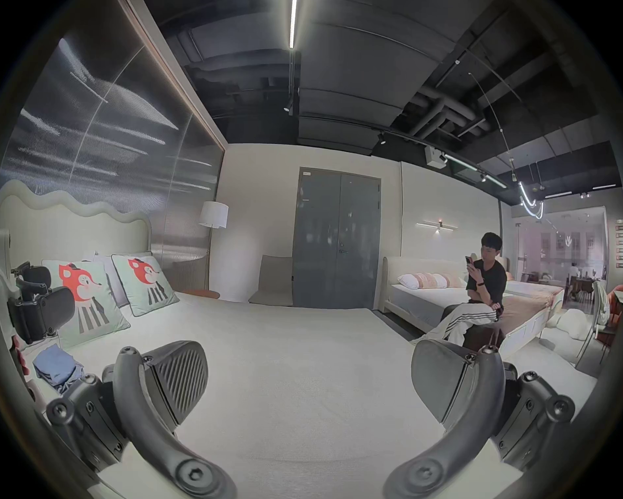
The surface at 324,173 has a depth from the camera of 3.0 meters.
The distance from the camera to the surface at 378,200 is 3.1 meters.
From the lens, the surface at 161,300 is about 0.9 meters away.
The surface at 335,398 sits 0.4 meters from the camera.
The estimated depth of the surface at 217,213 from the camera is 2.1 meters.
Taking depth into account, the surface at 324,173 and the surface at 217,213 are 1.9 meters apart.
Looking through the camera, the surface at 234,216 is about 2.8 meters away.
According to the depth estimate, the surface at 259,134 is 2.9 meters from the camera.
